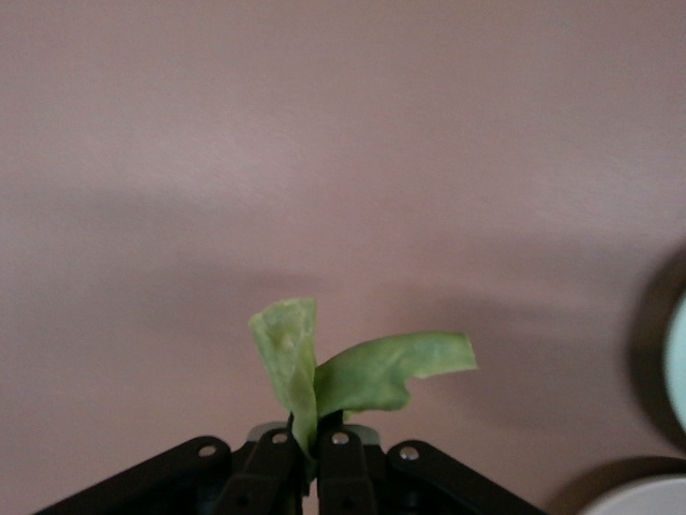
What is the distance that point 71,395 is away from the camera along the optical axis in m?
0.372

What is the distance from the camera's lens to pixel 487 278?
0.314 meters

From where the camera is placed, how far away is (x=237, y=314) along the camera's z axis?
1.119 ft

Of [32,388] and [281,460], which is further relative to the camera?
[32,388]

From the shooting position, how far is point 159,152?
1.085 ft

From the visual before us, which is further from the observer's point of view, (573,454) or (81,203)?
(81,203)

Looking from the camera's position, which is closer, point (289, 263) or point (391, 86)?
point (391, 86)

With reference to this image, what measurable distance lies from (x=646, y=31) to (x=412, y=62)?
0.516 ft

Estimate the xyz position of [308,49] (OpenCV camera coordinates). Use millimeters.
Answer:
(-28, -158, 307)

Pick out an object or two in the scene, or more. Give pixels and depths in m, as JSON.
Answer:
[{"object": "pale green lettuce", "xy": [358, 370], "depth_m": 0.147}]

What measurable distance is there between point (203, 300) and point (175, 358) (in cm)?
5.9

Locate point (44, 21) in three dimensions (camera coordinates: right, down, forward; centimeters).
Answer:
(-24.0, -19.1, 32.8)

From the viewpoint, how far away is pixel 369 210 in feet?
1.041

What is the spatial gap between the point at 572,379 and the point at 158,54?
1.336 ft

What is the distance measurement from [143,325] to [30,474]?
194 mm

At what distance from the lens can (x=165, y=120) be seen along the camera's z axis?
327 millimetres

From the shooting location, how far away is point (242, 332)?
343 millimetres

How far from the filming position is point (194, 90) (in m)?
0.321
